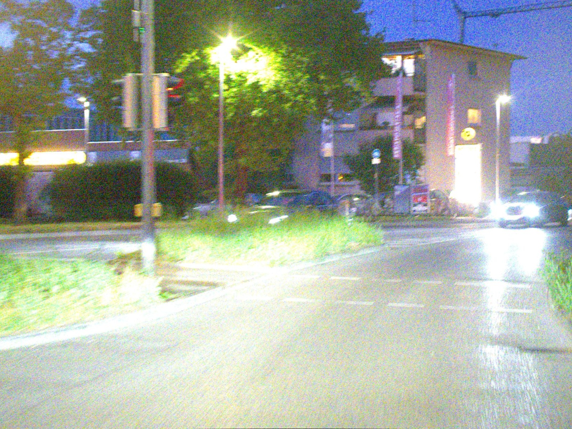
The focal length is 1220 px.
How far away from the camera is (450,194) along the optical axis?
58.2m

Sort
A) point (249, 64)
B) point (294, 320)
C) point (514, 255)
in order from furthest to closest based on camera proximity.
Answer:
point (249, 64), point (514, 255), point (294, 320)

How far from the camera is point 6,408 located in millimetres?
7975

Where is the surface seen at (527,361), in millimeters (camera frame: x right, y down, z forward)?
(2150, 1303, 10920)

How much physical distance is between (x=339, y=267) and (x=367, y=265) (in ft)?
2.28

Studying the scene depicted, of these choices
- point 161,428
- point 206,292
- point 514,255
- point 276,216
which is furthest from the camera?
point 514,255

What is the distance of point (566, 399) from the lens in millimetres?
9005

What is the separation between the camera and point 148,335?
11.9 meters

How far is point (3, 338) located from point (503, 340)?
197 inches

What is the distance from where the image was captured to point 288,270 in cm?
2056

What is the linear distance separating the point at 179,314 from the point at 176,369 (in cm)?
407

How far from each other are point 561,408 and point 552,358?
8.54 ft

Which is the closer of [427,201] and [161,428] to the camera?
[161,428]

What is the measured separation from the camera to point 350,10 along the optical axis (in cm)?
4053

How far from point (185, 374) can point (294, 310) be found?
484cm

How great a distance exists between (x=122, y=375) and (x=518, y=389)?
3048 millimetres

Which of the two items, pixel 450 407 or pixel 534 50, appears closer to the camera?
pixel 450 407

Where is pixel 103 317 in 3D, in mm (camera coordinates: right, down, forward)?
(-1846, 1041, 12405)

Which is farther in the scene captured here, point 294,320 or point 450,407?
point 294,320

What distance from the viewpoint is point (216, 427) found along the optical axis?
7.58 meters

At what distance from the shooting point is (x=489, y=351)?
11502 millimetres

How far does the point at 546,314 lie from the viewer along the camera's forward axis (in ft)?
49.0

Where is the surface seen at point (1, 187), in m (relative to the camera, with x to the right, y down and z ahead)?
(-10.09, -0.94, 43.52)
